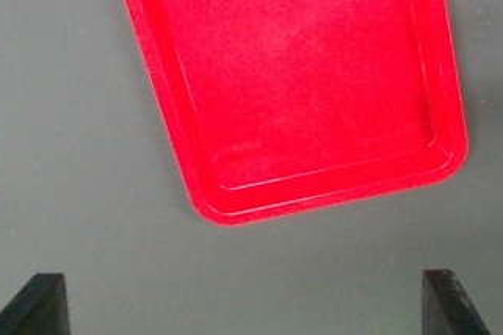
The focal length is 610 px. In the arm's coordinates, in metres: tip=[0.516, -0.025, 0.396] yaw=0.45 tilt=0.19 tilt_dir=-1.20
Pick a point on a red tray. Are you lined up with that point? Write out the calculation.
Red tray: at (290, 13)
Going straight down, the gripper lands at: (280, 27)
Gap right in the picture ≈ 0.009 m
Gap up in the picture ≈ 0.012 m
Picture right, in the arm's axes = (cos(yaw), sin(yaw)) = (cos(0.45), sin(0.45)) = (0.900, 0.435)
Picture up, in the arm's axes = (-sin(yaw), cos(yaw)) = (-0.435, 0.900)
Move = gap right × picture right + gap up × picture up = 0.009 × (0.900, 0.435) + 0.012 × (-0.435, 0.900) = (0.003, 0.015) m
New position = tip + move = (0.516, -0.025) + (0.003, 0.015) = (0.519, -0.010) m
Distance to move = √(0.003² + 0.015²) = 0.015 m
Lined up (within 0.02 m)? 0.015 < 0.02, so yes
